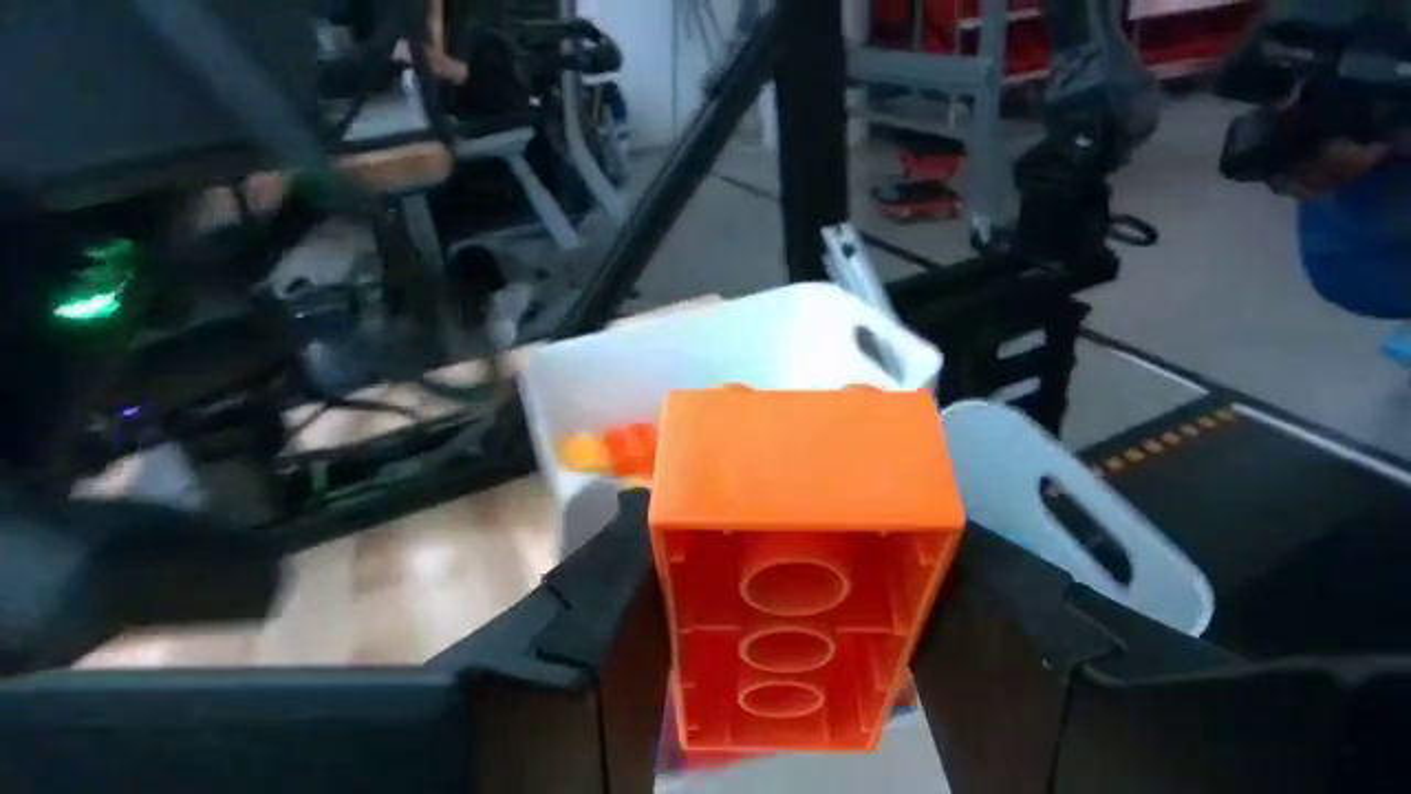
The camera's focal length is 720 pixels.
To fit around the orange block, the fingers should spread 1.3 inches.
Seen from the camera, the orange block lies at a depth of 3.2 inches.
